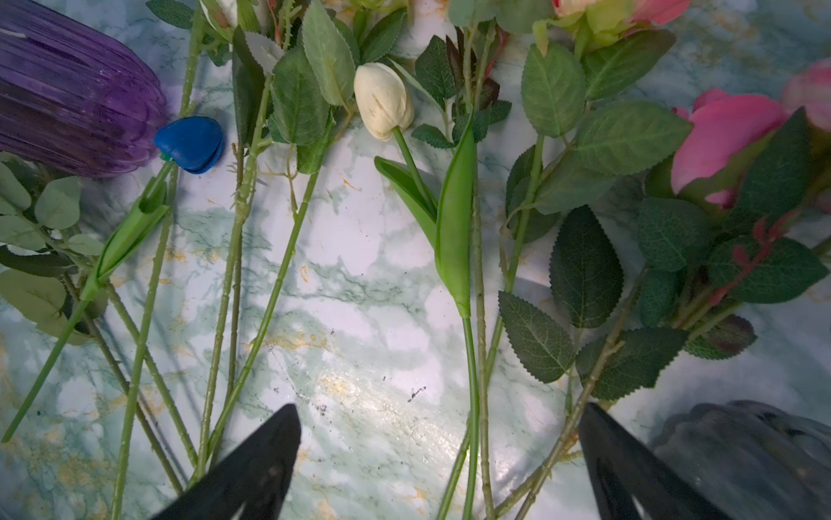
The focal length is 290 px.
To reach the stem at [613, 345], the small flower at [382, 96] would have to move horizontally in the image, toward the right.
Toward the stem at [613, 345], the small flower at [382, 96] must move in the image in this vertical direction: down.
